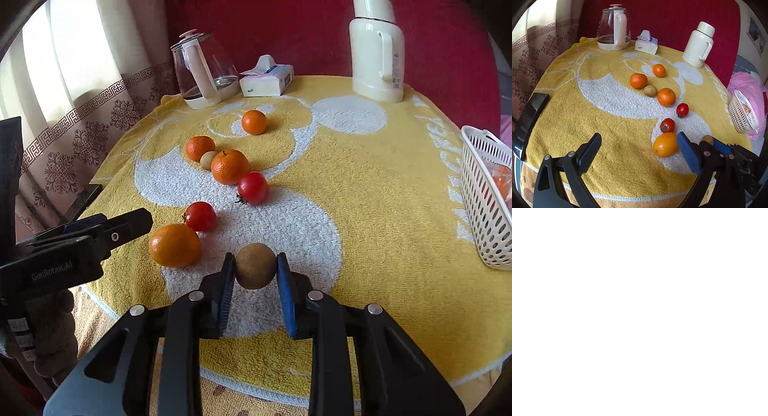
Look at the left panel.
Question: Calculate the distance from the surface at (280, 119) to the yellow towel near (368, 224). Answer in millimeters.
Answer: 217 mm.

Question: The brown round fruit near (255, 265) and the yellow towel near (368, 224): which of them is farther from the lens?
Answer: The yellow towel.

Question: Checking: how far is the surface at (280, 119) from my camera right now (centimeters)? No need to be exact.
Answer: 29 cm.

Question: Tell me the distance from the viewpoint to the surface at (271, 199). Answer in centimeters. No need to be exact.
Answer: 19 cm.

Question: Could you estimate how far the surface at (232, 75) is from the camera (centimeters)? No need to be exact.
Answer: 40 cm.

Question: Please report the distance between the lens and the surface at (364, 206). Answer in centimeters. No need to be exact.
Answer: 16 cm.

